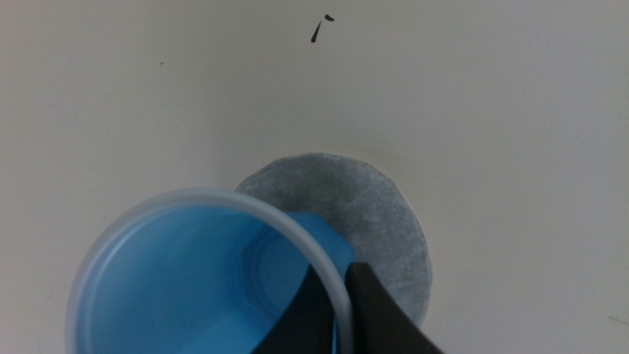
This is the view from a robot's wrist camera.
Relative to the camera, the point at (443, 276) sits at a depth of 145 mm.
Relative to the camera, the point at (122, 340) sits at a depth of 134 mm.
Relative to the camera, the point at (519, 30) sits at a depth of 143 mm.
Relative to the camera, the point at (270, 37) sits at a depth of 168 mm.
